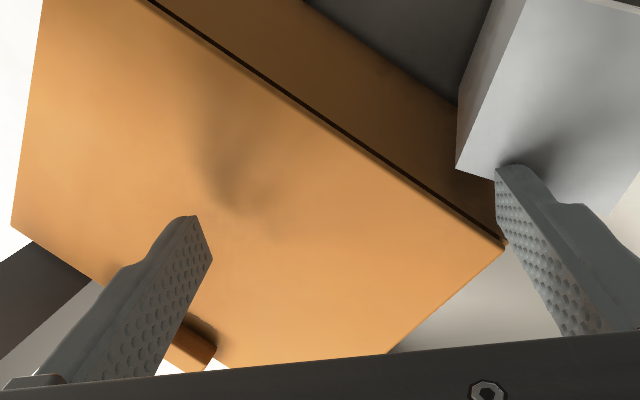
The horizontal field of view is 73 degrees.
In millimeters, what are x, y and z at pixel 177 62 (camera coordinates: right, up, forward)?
(-47, 46, 145)

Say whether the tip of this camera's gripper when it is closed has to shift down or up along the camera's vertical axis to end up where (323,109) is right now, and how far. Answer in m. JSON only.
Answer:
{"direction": "up", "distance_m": 0.037}

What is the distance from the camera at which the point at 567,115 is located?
0.13 m

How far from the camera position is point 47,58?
0.521ft

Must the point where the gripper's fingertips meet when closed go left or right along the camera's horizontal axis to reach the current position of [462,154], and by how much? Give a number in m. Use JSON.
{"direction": "right", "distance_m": 0.039}

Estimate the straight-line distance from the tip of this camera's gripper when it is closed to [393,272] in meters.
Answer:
0.03

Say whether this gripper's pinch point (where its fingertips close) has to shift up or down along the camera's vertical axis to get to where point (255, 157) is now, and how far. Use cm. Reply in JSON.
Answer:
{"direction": "up", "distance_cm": 2.1}

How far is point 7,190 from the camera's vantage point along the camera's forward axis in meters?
0.38

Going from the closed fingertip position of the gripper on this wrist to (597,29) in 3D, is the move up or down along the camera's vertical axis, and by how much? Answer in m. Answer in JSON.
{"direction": "up", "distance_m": 0.052}

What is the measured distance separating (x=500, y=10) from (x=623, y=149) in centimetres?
7.2

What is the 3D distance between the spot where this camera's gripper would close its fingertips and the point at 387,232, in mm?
17

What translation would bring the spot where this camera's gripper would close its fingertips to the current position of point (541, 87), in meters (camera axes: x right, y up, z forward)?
(0.057, 0.039, -0.025)

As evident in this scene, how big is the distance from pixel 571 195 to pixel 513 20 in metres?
0.06

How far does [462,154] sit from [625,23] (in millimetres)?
54

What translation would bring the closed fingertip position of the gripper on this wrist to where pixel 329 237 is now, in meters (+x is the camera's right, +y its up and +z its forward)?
(-0.004, -0.008, 0.009)

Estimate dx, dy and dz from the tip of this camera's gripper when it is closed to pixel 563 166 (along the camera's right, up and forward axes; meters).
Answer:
(0.068, 0.016, -0.017)

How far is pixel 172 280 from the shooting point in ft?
0.43

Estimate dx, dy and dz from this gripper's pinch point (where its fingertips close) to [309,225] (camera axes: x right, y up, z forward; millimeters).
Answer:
(-12, -4, 9)

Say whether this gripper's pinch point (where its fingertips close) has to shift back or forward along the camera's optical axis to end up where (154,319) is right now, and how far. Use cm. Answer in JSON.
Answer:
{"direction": "back", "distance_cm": 3.2}

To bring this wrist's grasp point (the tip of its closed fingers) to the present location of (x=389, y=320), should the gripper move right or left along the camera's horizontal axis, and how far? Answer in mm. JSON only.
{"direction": "right", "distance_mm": 20}
